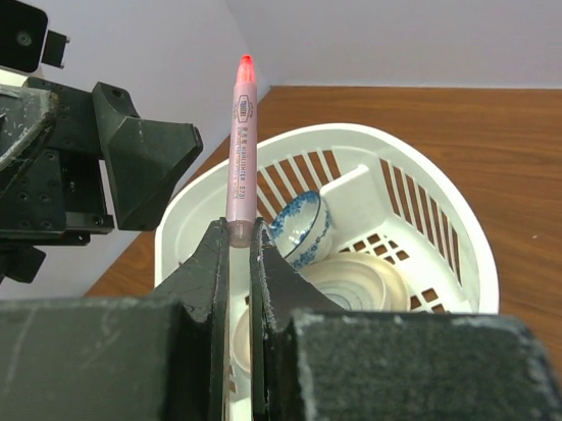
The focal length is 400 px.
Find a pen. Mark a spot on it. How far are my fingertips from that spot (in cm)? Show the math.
Where the fingertips would meet: at (239, 230), depth ≈ 14.9 cm
Pen: at (242, 151), depth ≈ 15.6 cm
Ahead = object depth - fingertip depth = 15.6 - 14.9 = 0.7 cm
Right of the fingertips ≈ 0.1 cm
Down from the fingertips ≈ -3.0 cm
Distance = sqrt(ahead^2 + right^2 + down^2) = sqrt(0.7^2 + 0.1^2 + (-3.0)^2) = 3.1 cm
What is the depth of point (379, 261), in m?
0.492
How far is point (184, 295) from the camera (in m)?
0.083
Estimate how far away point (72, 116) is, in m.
0.234
